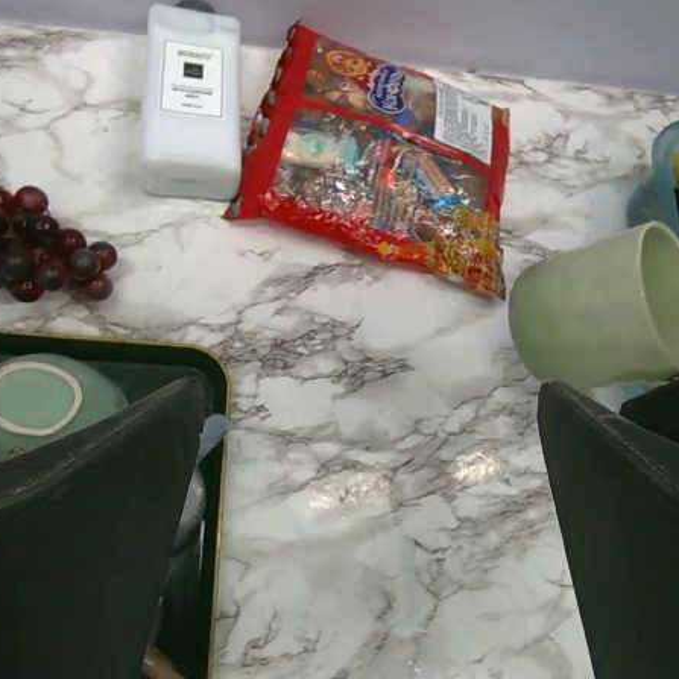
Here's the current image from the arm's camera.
Question: In this photo, would you say the snack packet is down or up from the dark tray near (142,368)?
Answer: up

Question: In the camera view, which way is the dark tray near (142,368) from the snack packet: left or right?
Answer: left

Question: Does the snack packet have a width above 40 cm? (Y/N)
Answer: N

